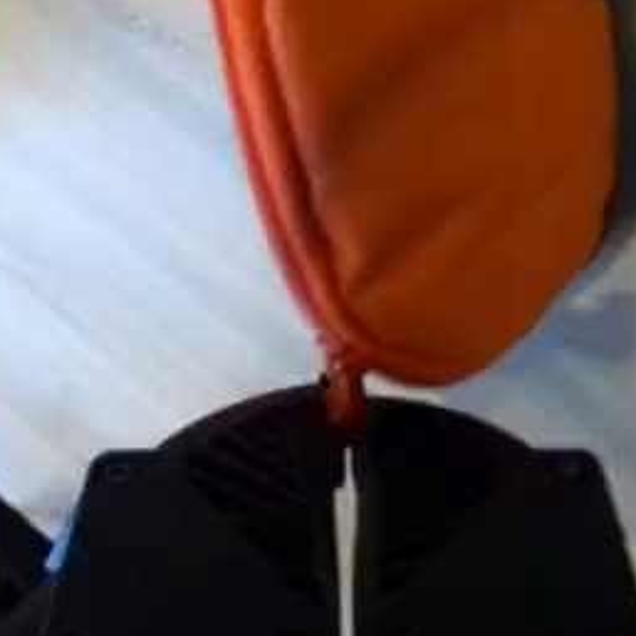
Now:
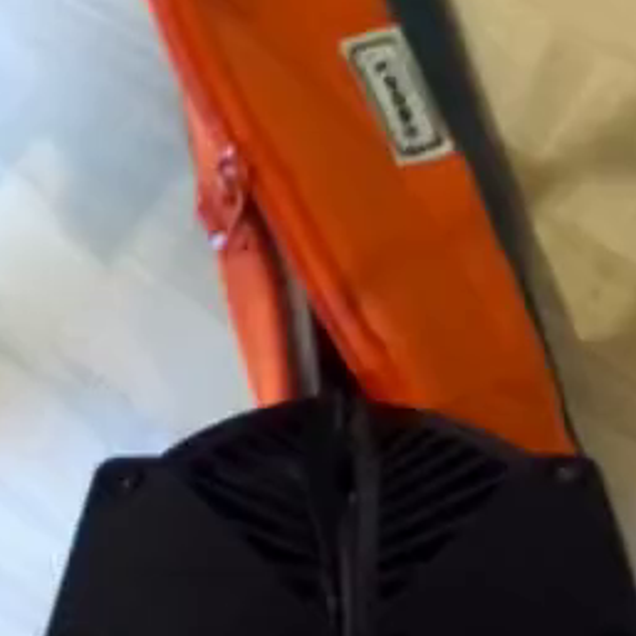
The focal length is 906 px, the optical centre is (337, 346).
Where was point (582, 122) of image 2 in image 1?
out of view
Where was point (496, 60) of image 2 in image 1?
out of view
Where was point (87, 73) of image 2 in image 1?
out of view
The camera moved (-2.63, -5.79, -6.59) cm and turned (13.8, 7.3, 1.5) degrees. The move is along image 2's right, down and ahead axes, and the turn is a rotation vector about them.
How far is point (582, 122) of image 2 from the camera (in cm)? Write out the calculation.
Same point in image 1: out of view, so can't triangulate
Depth by eye: about 26.9 cm
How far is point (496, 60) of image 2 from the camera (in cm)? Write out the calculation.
Same point in image 1: out of view, so can't triangulate
Depth by eye: about 27.4 cm
